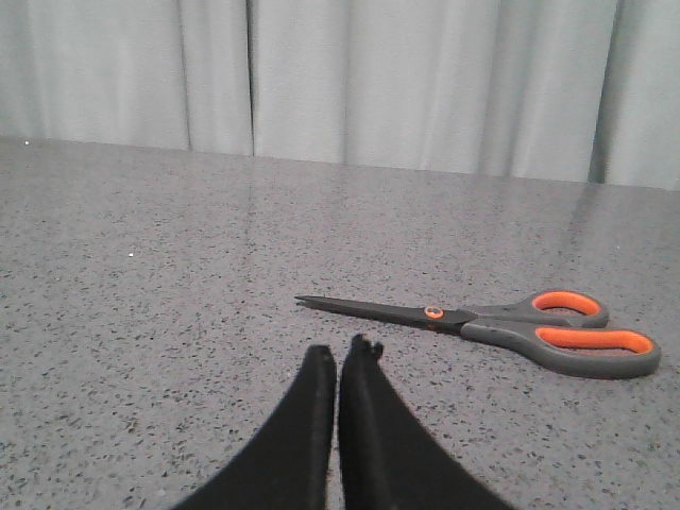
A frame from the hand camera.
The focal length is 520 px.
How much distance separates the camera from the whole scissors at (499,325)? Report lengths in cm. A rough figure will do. 29 centimetres
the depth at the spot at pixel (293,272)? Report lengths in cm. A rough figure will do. 35 centimetres
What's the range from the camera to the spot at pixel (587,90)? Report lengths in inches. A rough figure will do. 23 inches
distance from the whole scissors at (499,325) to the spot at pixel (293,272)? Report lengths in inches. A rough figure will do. 5 inches
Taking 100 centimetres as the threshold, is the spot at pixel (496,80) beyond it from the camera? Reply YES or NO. NO
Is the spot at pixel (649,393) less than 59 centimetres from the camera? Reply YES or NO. YES
